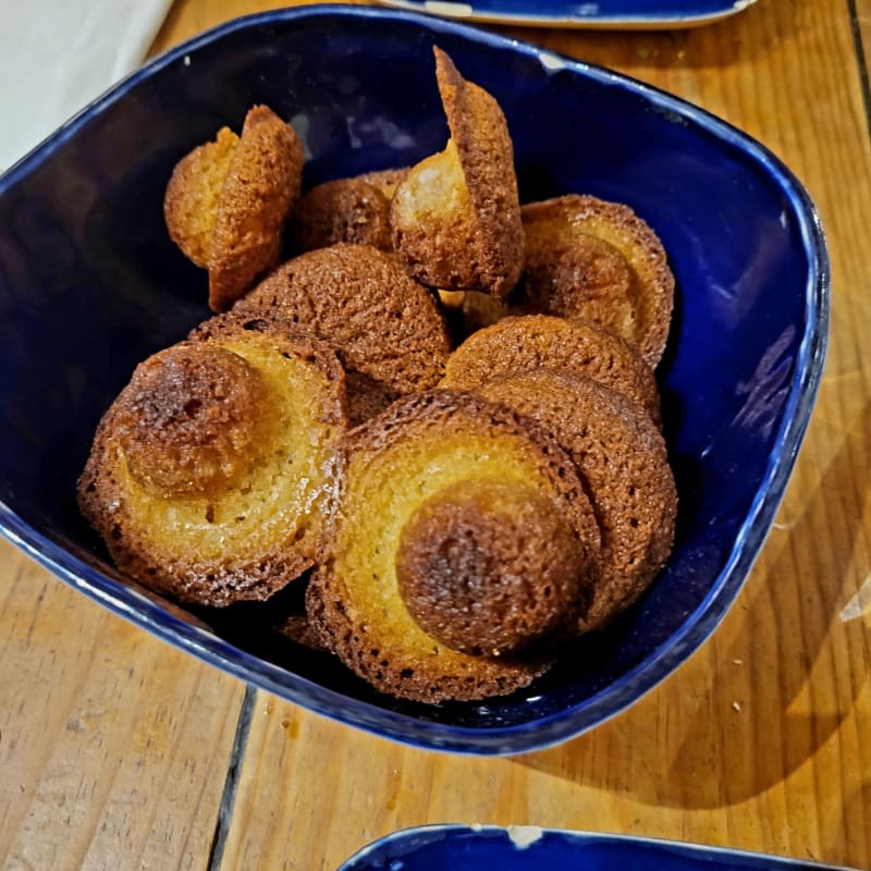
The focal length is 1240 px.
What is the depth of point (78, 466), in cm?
28.6
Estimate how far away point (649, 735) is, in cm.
29.5
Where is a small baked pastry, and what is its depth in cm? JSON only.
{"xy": [452, 550], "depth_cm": 24.1}
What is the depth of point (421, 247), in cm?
29.1
